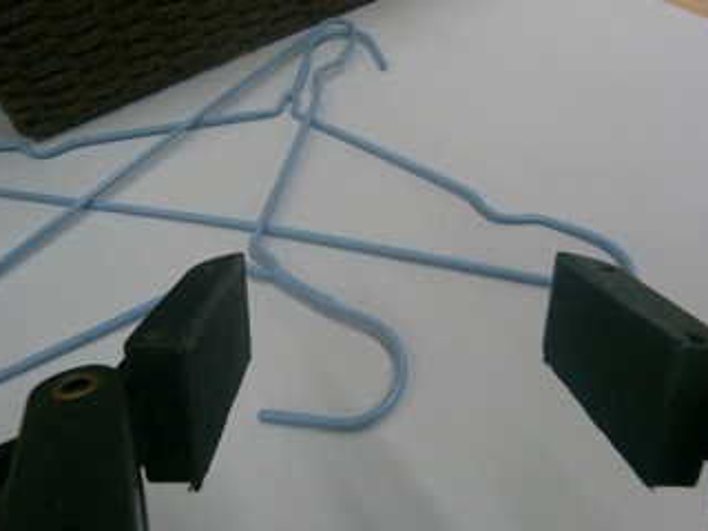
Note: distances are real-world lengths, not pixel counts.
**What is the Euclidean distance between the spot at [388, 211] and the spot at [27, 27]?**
21.9 centimeters

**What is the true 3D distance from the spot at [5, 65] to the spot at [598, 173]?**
32.9 centimeters

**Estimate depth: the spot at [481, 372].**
19.5 centimeters

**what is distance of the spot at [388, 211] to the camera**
25.0 centimeters

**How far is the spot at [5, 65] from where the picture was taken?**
26.2 centimeters

